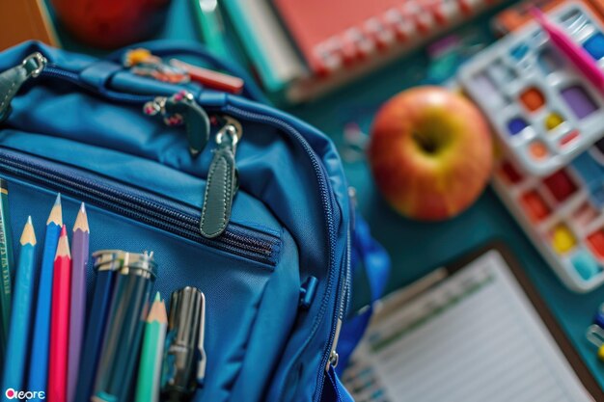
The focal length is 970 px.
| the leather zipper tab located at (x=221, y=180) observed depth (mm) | 429 |
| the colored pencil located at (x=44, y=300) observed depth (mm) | 405 |
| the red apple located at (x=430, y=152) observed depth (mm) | 502 |
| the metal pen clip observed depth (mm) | 406 |
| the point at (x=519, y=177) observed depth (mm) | 519 |
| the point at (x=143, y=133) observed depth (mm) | 451 |
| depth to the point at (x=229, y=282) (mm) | 420 |
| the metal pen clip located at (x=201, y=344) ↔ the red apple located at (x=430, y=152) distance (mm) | 169 |
